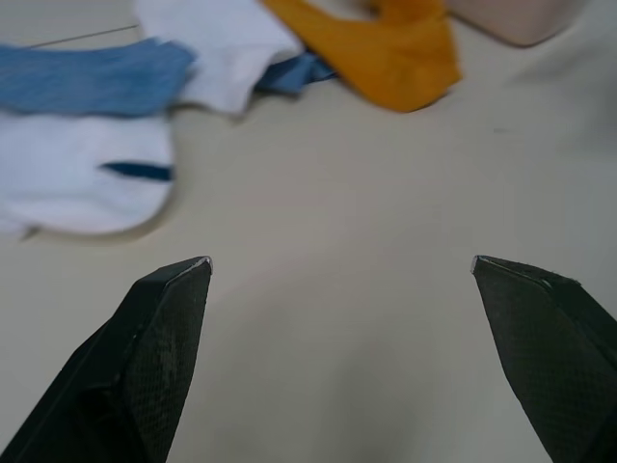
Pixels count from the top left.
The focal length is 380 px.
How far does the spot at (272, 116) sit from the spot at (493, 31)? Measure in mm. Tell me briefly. 253 mm
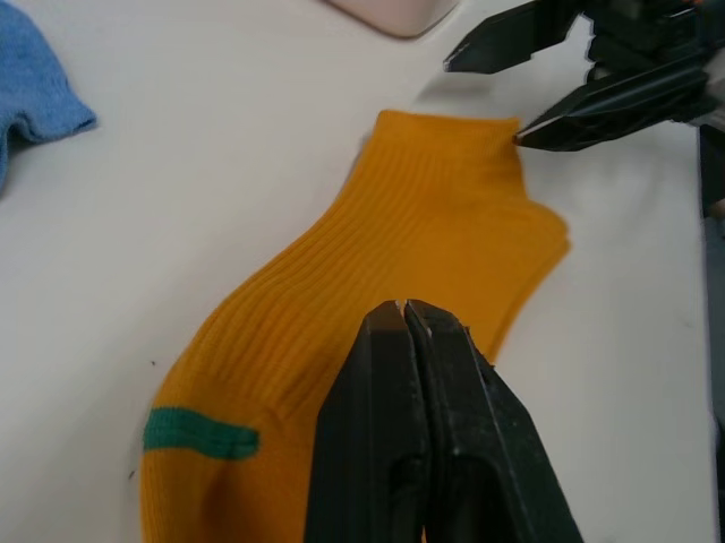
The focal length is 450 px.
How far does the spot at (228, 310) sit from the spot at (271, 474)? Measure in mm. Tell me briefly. 45 mm
